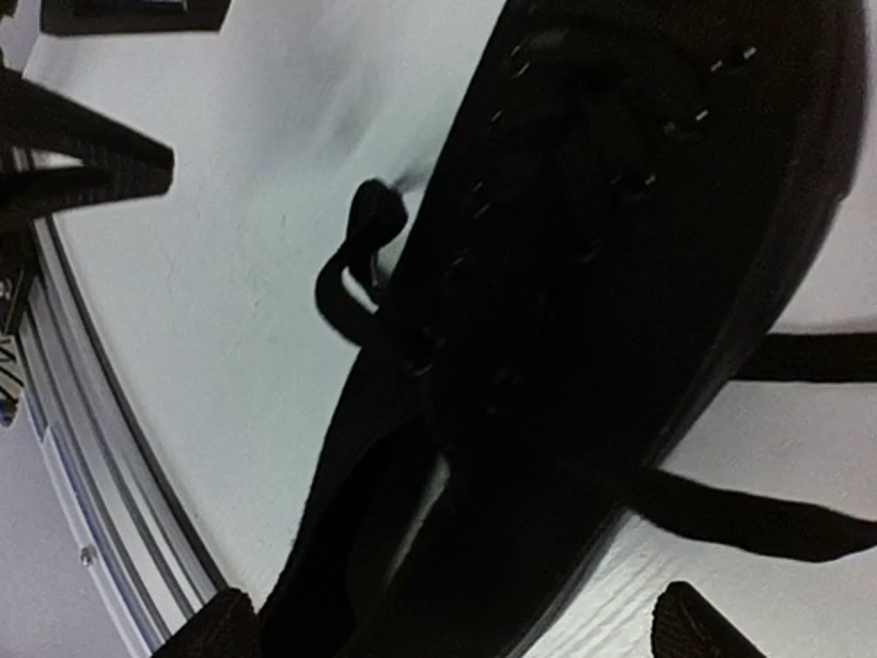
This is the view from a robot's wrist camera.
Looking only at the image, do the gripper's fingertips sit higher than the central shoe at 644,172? No.
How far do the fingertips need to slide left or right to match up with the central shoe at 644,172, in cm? 3.3 cm right or so.
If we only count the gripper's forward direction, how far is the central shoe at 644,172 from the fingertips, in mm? The central shoe at 644,172: 47 mm.
